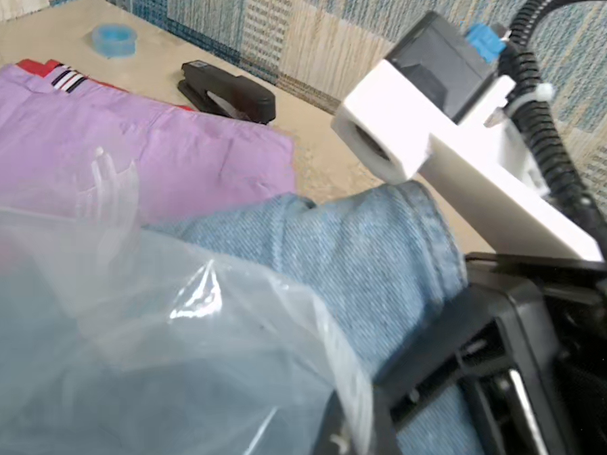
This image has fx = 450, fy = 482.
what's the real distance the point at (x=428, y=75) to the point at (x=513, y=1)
roughly 16.3 inches
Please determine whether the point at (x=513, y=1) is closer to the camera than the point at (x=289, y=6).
yes
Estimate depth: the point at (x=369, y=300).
roughly 5.6 inches
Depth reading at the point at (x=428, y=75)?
roughly 5.5 inches
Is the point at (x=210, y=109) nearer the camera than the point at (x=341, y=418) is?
no
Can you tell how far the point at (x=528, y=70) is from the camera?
roughly 5.8 inches
